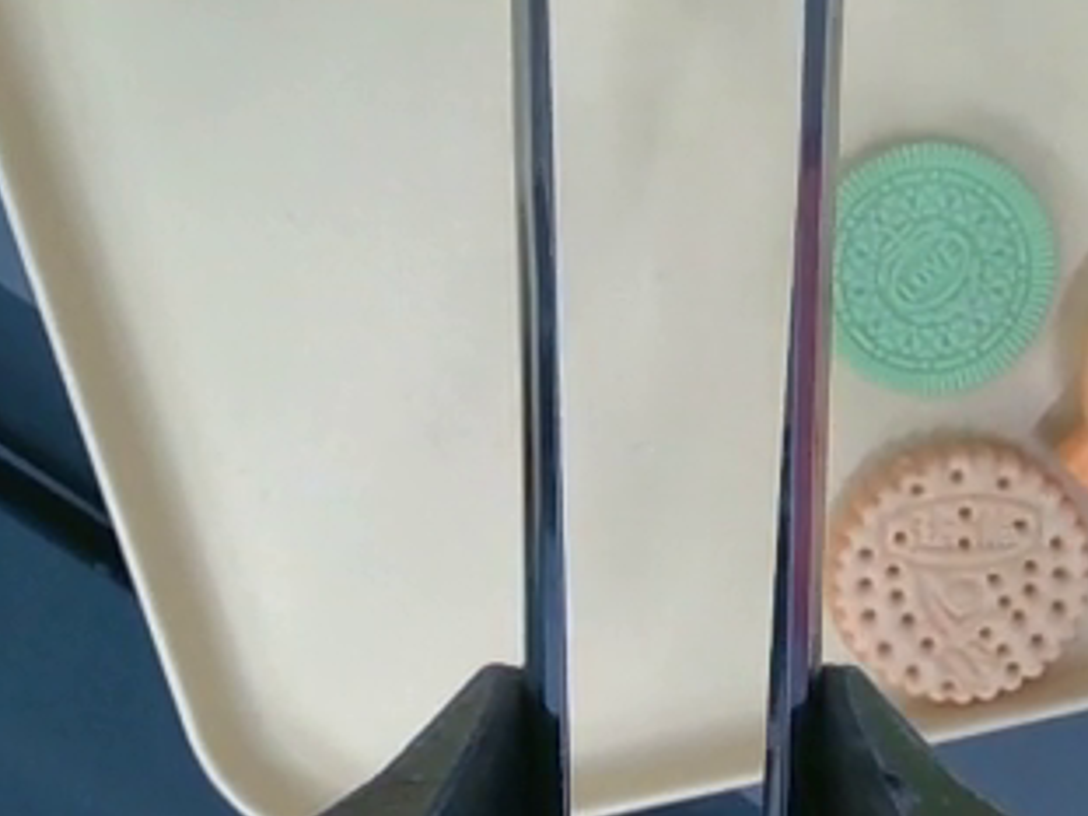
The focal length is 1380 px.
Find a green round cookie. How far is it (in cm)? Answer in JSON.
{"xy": [946, 264], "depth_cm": 23.9}
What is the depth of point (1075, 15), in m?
0.24
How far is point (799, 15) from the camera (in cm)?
23.7
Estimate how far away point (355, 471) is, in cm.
25.8
